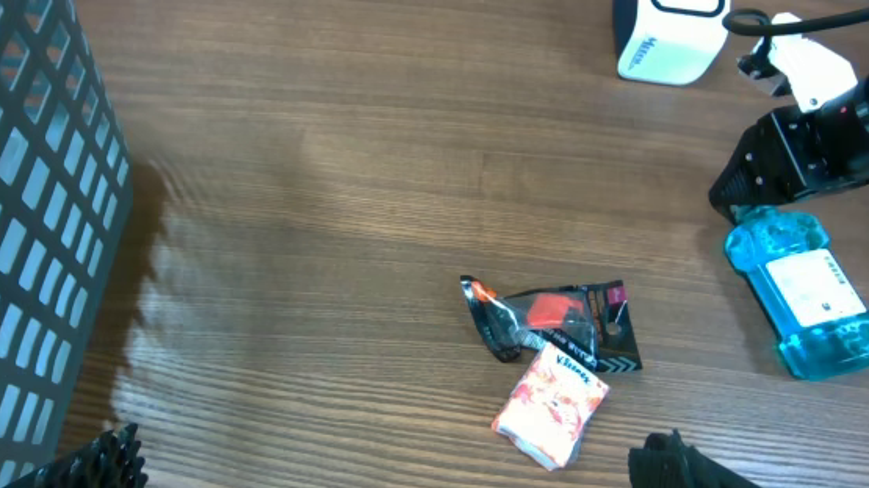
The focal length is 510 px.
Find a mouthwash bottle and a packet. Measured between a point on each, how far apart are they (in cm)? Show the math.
Mouthwash bottle: pixel (830, 333), depth ≈ 38.4 cm
Packet: pixel (573, 318), depth ≈ 38.3 cm
Offset in the image plane ≈ 19.8 cm
Depth offset = 38.4 - 38.3 = 0.1 cm
Total distance = √(offset in the image plane² + depth offset²) = √(19.8² + 0.1²) = 19.8 cm
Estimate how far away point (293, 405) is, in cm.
36.6
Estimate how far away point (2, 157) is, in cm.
23.1
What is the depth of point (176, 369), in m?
0.37
